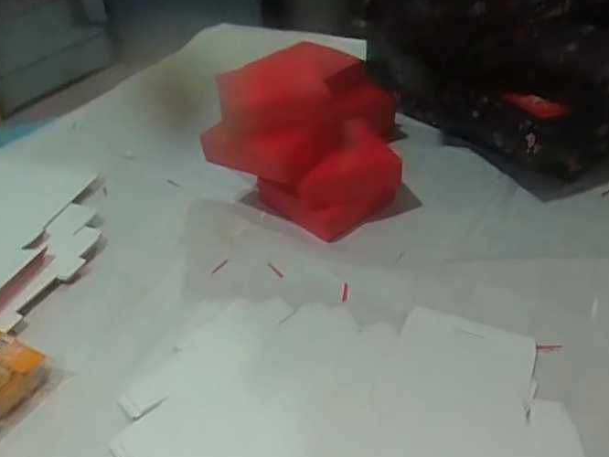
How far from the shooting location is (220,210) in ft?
2.36

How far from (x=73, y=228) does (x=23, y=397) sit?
0.783 ft

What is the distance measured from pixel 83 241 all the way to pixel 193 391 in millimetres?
278

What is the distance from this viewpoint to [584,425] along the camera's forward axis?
47.3 centimetres

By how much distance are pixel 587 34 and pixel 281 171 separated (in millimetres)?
357

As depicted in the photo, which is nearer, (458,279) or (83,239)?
(458,279)

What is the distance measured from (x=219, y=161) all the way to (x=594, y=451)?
480mm

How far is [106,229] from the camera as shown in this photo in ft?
2.34

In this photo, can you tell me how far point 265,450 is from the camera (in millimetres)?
474

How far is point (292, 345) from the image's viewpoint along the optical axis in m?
0.55

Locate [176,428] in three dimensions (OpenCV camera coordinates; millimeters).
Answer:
(-108, 168, 485)

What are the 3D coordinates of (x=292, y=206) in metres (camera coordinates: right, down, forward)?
(-0.015, -0.027, 0.695)

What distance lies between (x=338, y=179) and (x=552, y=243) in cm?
26.1

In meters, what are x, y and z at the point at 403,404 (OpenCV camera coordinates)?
(0.088, 0.155, 0.507)

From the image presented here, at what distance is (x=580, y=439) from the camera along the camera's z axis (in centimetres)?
46.4

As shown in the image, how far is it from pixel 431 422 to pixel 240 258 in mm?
287

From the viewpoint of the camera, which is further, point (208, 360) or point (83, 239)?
point (83, 239)

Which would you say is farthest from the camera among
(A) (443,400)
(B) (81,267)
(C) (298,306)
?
(B) (81,267)

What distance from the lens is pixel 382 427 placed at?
1.609ft

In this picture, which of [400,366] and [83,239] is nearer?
[400,366]

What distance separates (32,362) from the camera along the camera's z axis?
0.52 metres

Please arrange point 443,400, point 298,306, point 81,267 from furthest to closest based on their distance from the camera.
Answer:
point 81,267 > point 298,306 > point 443,400

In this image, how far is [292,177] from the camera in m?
0.65
